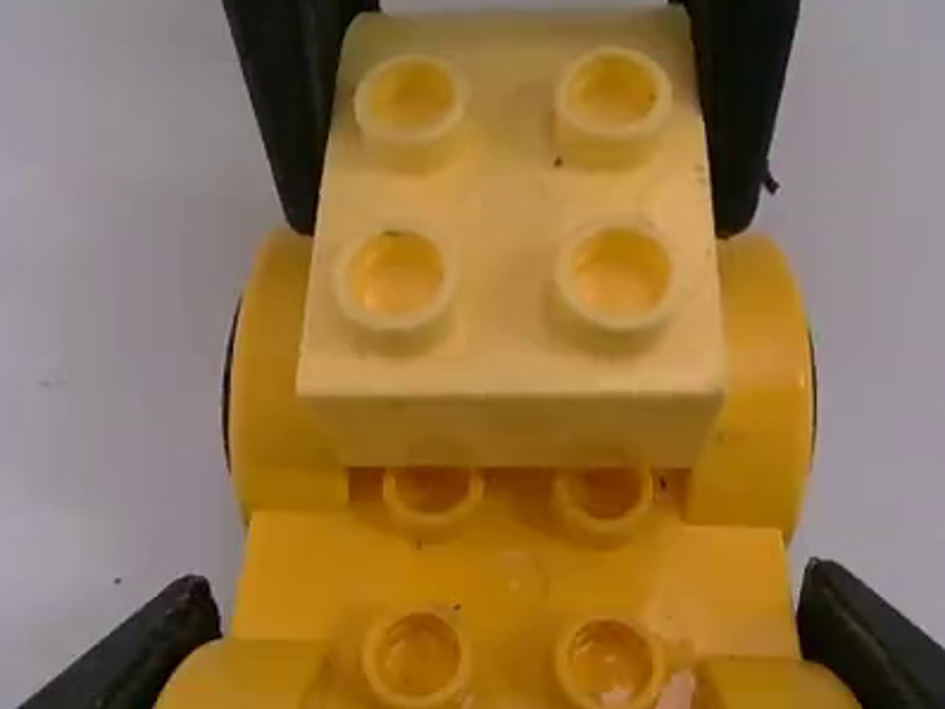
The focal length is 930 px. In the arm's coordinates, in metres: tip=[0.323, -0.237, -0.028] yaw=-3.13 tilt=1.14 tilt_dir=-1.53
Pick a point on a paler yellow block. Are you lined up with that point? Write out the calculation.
Paler yellow block: pixel (510, 277)
Going straight down, the gripper lands at: (506, 619)
Error right in the picture: about 0.003 m
Error up in the picture: about 0.014 m
Picture right, in the arm's axes = (cos(yaw), sin(yaw)) = (cos(-3.13), sin(-3.13)) = (-1.000, -0.012)
Picture up, in the arm's axes = (-sin(yaw), cos(yaw)) = (0.012, -1.000)
Move = error right * picture right + error up * picture up = 0.003 * (-1.000, -0.012) + 0.014 * (0.012, -1.000) = (-0.003, -0.014) m
Target = tip + move = (0.323, -0.237) + (-0.003, -0.014) = (0.320, -0.251) m
Distance to move = sqrt((-0.003)^2 + (-0.014)^2) = 0.014 m
Lined up (within 0.02 m)? 0.014 < 0.02, so yes
